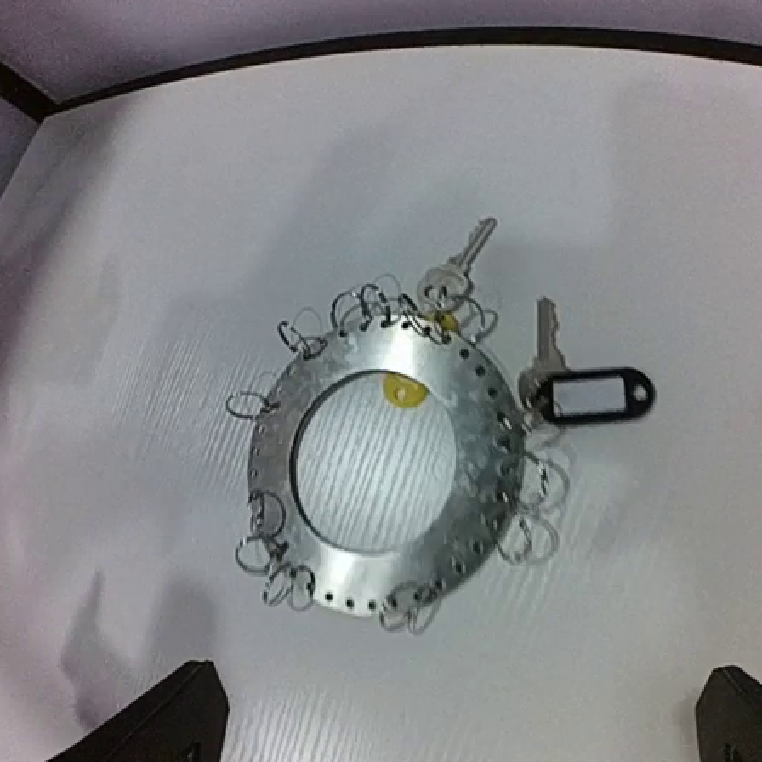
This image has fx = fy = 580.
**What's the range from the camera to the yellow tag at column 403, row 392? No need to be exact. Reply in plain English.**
I'd say 26 centimeters.

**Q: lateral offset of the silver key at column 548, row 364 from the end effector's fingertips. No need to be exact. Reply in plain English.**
Just about 3 centimeters to the right.

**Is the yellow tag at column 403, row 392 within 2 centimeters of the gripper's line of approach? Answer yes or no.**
No.

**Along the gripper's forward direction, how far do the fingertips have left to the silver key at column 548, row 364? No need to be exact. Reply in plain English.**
It's 17 centimeters.

